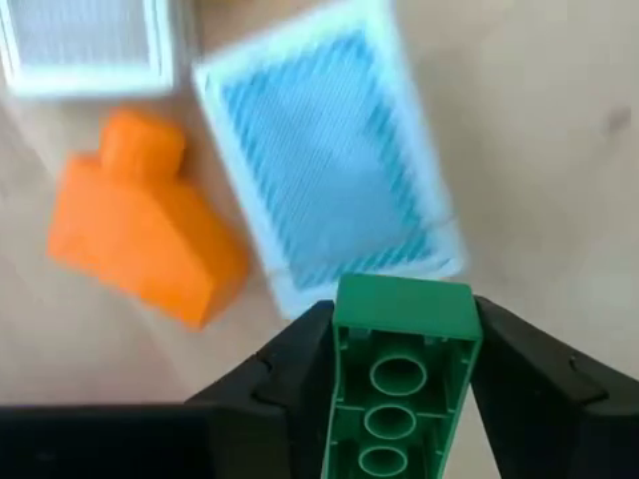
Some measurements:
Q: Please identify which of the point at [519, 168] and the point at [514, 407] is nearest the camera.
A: point at [514, 407]
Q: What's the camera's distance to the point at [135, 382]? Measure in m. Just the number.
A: 0.212
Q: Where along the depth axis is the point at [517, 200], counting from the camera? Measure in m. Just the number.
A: 0.146
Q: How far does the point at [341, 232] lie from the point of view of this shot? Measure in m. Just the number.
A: 0.146
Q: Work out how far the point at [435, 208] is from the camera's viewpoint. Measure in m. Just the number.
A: 0.138
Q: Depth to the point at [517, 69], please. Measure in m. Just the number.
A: 0.137
